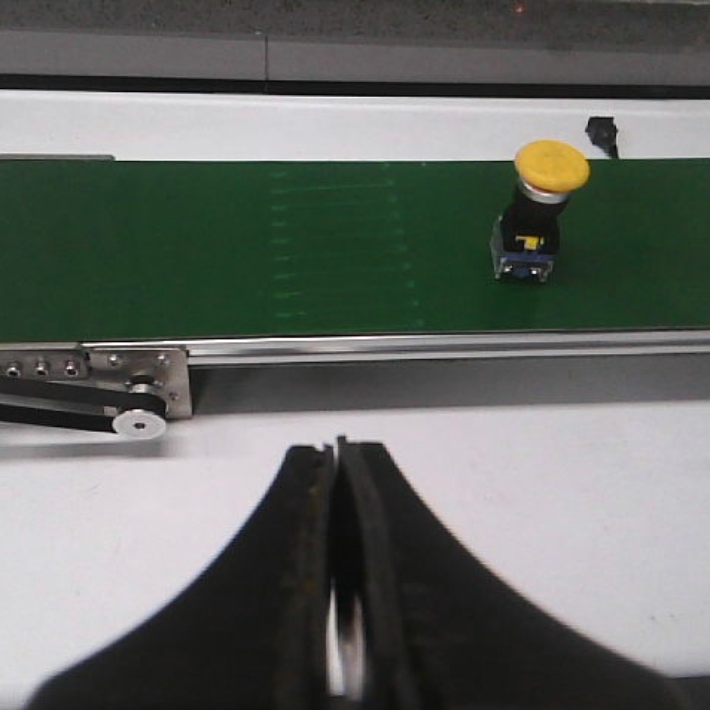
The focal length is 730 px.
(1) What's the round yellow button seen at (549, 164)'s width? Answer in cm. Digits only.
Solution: 3.6
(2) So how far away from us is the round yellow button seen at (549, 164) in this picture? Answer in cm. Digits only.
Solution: 37.7
